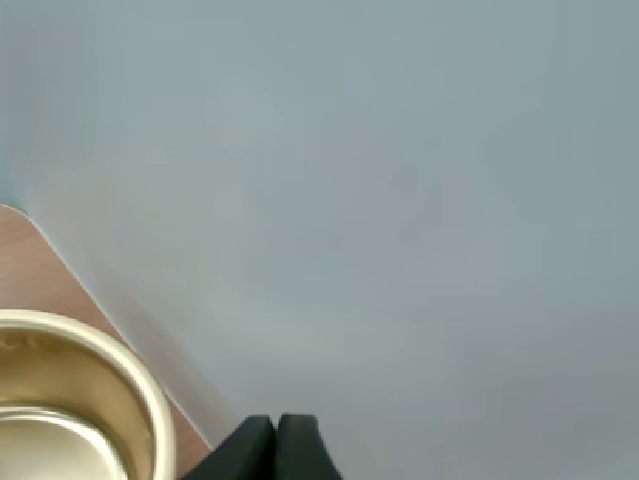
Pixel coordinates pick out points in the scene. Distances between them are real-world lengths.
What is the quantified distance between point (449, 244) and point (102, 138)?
204 mm

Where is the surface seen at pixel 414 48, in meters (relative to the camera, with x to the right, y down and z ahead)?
(0.022, -0.044, 0.140)

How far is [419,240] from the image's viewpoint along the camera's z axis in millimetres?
160

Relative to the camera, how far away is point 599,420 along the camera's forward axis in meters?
0.137

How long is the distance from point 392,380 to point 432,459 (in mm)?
30

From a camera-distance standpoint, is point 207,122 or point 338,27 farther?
point 207,122

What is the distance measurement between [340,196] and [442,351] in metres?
0.054

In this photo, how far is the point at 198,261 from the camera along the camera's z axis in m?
0.270

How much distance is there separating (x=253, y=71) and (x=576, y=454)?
142 mm

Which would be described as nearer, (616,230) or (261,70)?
(616,230)

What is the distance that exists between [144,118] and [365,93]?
0.128m

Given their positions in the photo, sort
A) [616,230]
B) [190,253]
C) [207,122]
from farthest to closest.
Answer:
[190,253], [207,122], [616,230]

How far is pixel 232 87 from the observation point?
0.649 ft

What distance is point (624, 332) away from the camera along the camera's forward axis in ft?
0.409

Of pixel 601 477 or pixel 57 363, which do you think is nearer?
pixel 601 477

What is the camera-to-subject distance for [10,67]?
35.5 centimetres

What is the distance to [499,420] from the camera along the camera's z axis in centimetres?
16.3

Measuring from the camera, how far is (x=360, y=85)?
0.157 m

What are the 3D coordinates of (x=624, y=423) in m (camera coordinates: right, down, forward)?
(0.071, 0.043, 0.133)

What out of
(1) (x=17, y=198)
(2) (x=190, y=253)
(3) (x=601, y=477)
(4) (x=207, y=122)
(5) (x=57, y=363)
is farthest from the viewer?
(1) (x=17, y=198)

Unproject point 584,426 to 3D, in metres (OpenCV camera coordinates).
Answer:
(0.065, 0.046, 0.141)

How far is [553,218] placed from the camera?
0.421 ft

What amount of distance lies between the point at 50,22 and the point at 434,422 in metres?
0.246
